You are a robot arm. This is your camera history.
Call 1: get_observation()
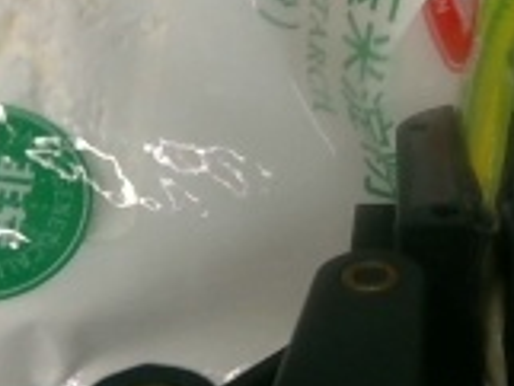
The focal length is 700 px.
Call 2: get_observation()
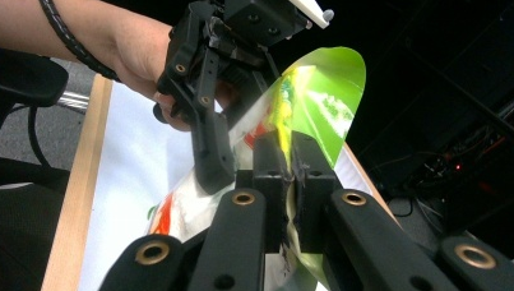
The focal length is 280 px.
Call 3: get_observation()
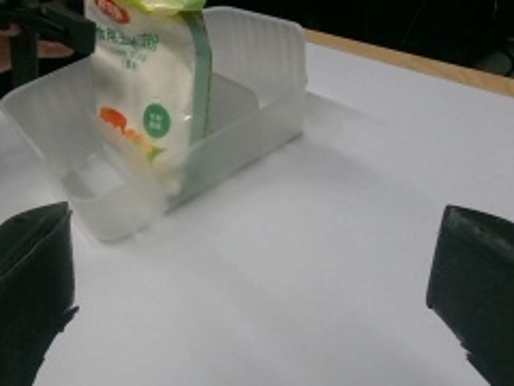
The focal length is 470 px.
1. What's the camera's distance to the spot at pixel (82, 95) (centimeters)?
Around 41.2 cm.
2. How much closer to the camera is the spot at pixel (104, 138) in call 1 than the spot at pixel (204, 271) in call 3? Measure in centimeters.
23.5 cm.
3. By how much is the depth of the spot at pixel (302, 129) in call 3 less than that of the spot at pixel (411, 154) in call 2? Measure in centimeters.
107.9 cm.
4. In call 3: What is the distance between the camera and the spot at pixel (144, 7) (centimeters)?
Around 31.8 cm.
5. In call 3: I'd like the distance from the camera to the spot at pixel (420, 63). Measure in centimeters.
Around 54.2 cm.
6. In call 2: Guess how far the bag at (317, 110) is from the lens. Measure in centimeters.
Around 10.8 cm.
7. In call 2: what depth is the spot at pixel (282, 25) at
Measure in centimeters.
Around 19.5 cm.
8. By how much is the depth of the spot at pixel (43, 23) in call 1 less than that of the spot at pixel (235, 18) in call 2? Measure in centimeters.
10.5 cm.
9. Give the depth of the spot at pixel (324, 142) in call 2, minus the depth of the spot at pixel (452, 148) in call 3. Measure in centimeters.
-28.5 cm.
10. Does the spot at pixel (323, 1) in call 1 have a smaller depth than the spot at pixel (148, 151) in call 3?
Yes.
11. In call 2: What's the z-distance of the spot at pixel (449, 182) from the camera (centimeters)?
Around 185.6 cm.
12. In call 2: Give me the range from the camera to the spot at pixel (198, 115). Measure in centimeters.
Around 15.4 cm.
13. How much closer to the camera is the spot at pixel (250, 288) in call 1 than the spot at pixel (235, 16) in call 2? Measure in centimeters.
9.4 cm.
